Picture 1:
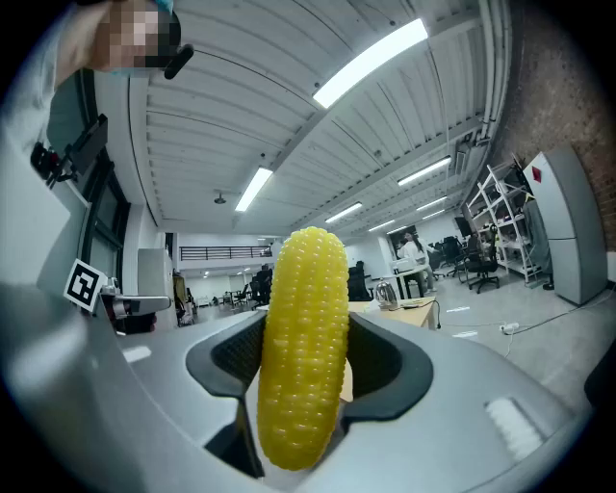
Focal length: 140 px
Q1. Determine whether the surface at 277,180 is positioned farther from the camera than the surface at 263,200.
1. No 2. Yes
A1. 1

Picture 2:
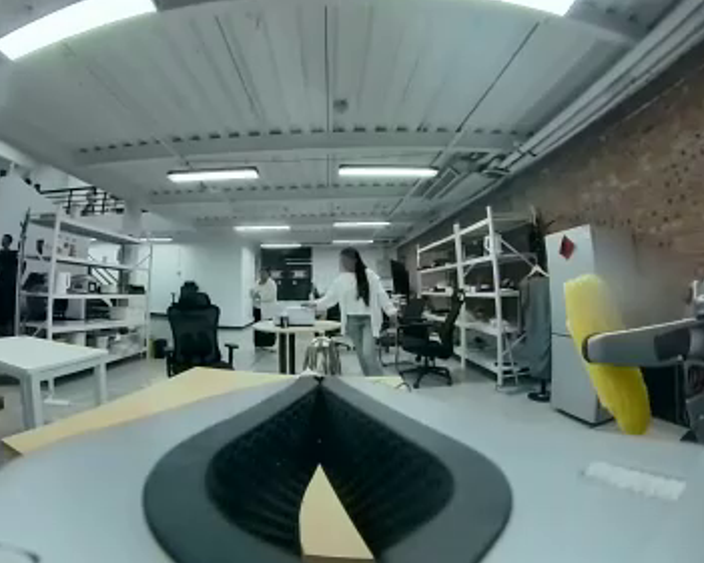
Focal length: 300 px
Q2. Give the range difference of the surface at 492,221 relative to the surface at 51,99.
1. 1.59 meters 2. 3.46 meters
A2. 1

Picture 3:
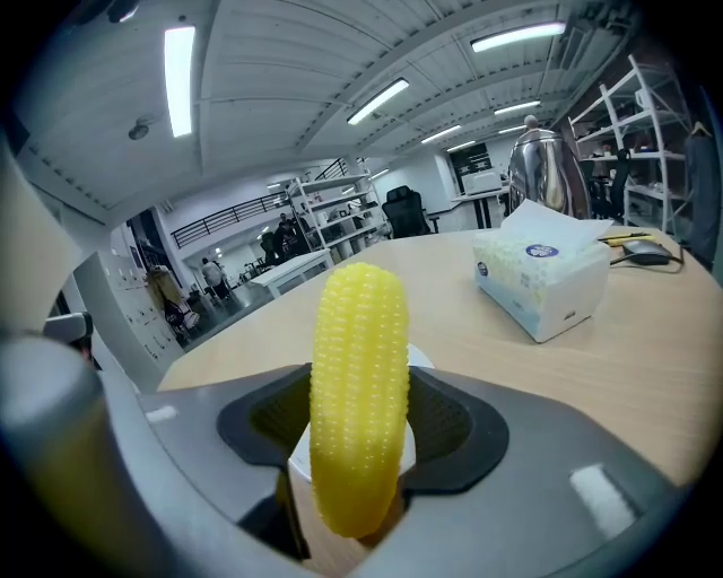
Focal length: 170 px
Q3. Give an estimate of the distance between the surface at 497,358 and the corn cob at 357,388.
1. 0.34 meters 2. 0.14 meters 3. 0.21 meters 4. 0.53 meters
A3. 2

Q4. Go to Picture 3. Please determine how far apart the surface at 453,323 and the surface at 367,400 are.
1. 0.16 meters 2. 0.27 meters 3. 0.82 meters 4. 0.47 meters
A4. 1

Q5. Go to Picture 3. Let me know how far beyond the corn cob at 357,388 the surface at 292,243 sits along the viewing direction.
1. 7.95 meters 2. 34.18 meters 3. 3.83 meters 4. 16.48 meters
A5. 3

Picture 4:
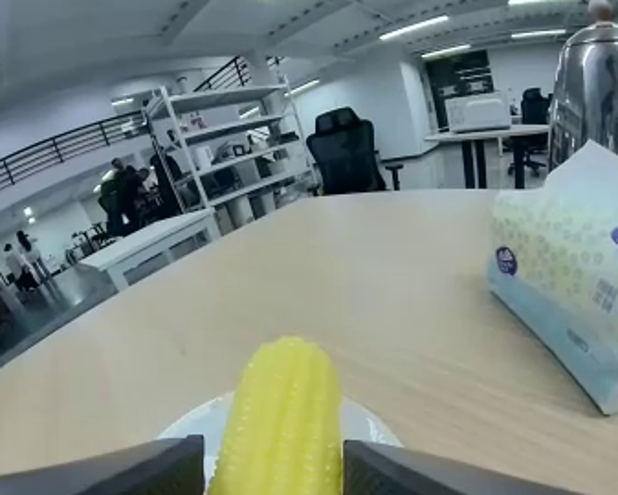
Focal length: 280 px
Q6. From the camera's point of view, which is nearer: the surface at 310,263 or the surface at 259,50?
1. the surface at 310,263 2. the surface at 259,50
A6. 1

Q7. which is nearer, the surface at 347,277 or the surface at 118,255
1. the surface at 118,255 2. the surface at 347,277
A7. 2

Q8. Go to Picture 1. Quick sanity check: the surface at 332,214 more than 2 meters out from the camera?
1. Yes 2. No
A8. 1

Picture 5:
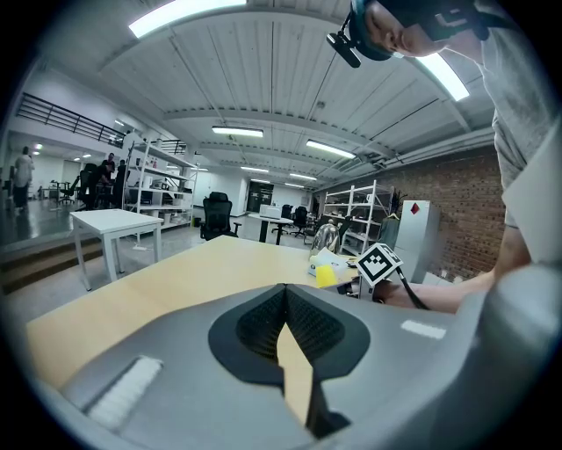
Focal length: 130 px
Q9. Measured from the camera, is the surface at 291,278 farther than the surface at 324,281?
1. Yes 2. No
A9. 1

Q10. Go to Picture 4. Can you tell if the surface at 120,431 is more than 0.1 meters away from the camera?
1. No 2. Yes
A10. 2

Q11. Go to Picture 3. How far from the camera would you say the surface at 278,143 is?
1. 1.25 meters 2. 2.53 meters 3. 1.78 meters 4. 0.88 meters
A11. 2

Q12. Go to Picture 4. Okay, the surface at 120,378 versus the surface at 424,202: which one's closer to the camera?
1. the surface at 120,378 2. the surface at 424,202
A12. 1

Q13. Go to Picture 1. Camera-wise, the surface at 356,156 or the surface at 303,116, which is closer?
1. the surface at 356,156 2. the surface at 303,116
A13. 2

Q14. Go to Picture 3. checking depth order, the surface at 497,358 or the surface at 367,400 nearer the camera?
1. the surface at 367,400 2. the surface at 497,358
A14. 1

